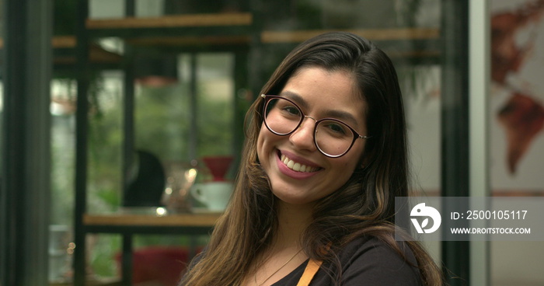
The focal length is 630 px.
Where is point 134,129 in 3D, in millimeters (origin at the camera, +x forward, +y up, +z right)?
(2631, 57, -571)

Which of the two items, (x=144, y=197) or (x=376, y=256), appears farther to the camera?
(x=144, y=197)

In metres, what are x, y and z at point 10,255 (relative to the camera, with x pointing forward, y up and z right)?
(2.66, -0.47, -1.10)

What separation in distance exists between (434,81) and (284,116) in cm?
132

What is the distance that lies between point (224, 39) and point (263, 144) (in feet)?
4.44

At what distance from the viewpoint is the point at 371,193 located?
3.93ft

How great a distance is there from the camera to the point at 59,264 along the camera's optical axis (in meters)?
2.66

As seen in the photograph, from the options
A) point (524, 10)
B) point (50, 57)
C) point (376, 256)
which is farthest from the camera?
point (50, 57)

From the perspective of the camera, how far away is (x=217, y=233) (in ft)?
4.83

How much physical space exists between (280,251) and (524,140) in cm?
137

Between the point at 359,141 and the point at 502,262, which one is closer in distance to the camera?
the point at 359,141

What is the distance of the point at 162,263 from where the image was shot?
103 inches

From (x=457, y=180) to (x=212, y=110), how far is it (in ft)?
3.24

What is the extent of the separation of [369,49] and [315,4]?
1.30m

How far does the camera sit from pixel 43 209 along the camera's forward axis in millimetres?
2684

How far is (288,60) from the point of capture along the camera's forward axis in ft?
4.03

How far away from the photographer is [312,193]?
1.20m

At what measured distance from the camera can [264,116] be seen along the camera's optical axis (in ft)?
4.06

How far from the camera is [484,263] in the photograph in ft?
7.50

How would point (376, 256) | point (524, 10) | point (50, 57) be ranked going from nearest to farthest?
point (376, 256) < point (524, 10) < point (50, 57)

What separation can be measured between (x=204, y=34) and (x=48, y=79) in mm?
716

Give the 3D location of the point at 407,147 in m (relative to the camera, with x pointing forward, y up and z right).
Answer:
(1.27, -0.01, 0.27)

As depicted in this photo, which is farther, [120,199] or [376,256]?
[120,199]
